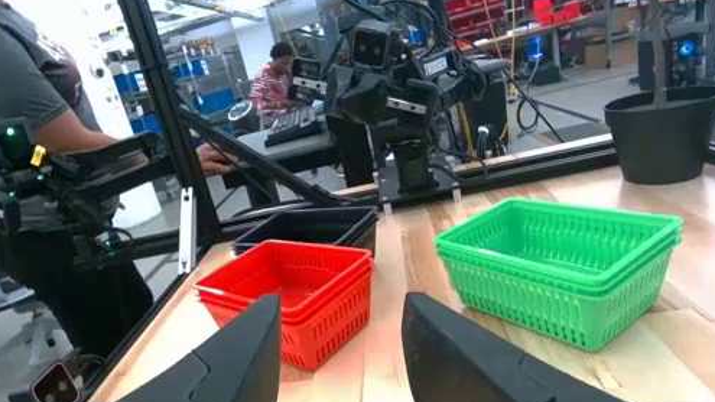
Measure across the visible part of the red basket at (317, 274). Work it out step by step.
Physical size ≈ 16.8 cm
Edges: (200, 296), (368, 312)
Size in pixels = √((368 − 200)² + (312 − 296)²) = 169 px
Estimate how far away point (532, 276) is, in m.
0.342
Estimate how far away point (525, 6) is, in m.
3.895
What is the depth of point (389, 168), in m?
0.804
